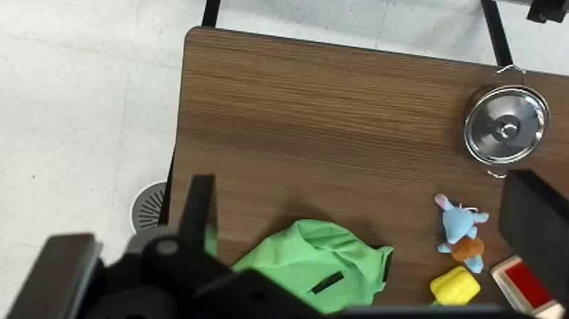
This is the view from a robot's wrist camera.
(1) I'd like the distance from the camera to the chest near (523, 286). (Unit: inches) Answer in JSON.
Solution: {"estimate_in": 29.3}
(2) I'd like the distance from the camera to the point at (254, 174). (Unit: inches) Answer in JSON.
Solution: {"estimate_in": 28.8}
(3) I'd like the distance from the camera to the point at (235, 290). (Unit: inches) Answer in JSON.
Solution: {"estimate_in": 3.7}
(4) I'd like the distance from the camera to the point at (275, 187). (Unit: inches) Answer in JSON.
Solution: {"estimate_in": 29.1}
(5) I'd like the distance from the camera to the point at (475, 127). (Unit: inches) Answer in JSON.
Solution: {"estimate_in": 26.9}
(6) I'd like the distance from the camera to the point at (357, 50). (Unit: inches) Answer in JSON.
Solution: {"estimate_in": 26.3}
